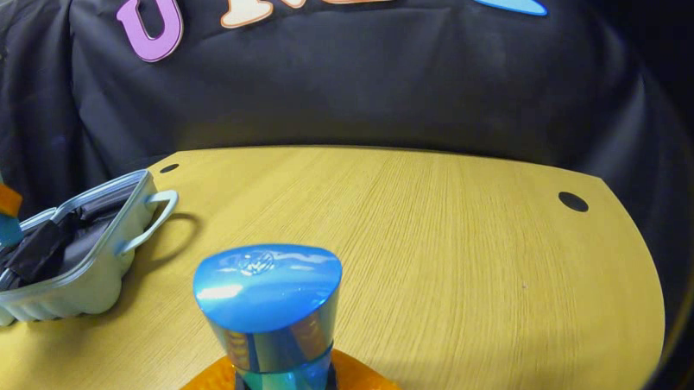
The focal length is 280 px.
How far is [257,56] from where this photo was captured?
0.51m

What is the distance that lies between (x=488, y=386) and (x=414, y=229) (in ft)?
0.71

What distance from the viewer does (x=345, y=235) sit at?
319 millimetres

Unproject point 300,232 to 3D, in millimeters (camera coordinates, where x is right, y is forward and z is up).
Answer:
(-56, 331, -52)

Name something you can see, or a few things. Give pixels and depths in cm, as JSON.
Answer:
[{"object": "round wooden table", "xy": [468, 278], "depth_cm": 24.4}, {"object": "suitcase", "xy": [62, 265], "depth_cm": 26.0}, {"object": "glossy blue cap", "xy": [269, 304], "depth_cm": 6.2}]

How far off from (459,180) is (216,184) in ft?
1.46

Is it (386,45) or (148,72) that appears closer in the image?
(386,45)

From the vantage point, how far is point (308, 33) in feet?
1.50

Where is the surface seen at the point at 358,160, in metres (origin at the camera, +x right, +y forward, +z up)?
(0.024, 0.526, 0.075)

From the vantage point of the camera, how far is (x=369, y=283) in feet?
0.82

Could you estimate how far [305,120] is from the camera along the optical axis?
1.941 feet

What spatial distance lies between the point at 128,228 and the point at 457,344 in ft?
1.34

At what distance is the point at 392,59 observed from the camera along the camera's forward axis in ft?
1.49

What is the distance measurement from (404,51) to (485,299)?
455 mm

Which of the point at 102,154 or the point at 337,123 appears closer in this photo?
the point at 337,123

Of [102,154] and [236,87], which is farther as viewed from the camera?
[102,154]

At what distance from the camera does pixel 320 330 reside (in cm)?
6.9

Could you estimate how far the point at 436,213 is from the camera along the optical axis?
34.8cm
